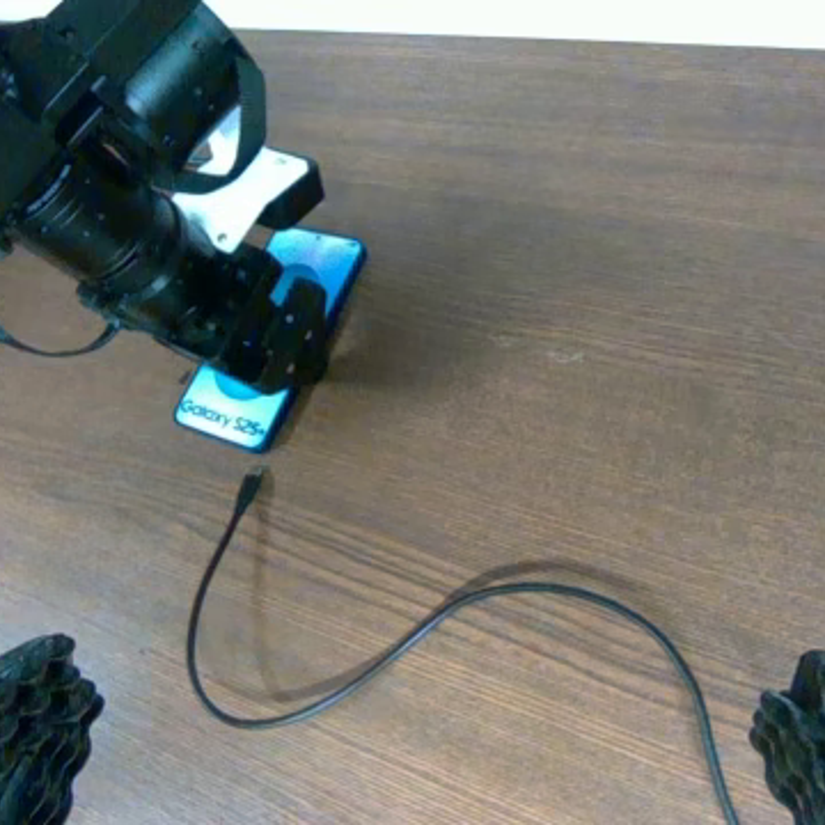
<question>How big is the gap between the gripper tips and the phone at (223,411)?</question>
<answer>approx. 40.1cm</answer>
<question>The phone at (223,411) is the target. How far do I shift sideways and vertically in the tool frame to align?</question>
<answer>left: 13.8cm, then down: 12.4cm</answer>
